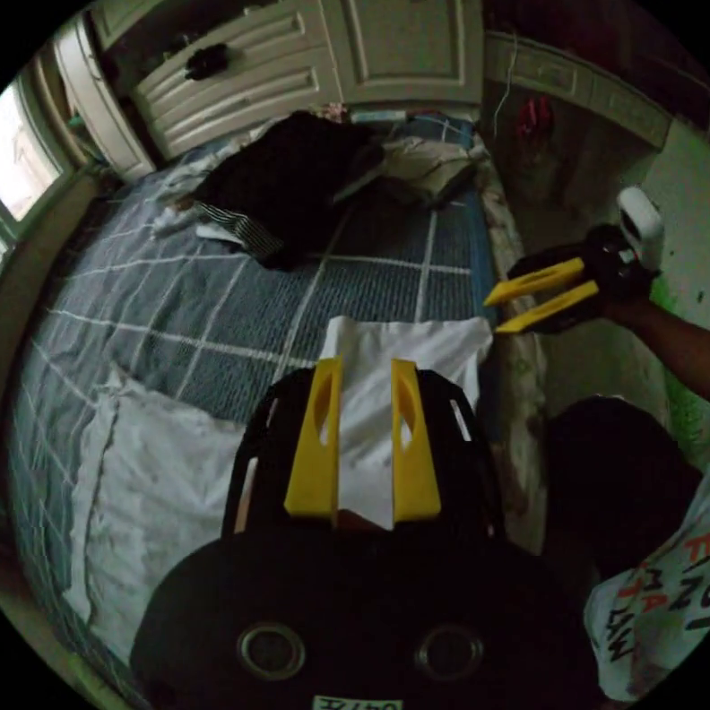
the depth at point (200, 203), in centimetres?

Somewhere near 40.6 centimetres.

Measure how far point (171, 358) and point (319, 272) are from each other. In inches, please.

Looks like 11.7 inches.

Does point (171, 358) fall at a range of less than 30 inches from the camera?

yes

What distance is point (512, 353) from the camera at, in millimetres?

Roughly 295 millimetres from the viewpoint.

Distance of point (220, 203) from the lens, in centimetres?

The camera is 38.1 centimetres from point (220, 203).

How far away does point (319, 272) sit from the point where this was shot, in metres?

0.397 metres or so.

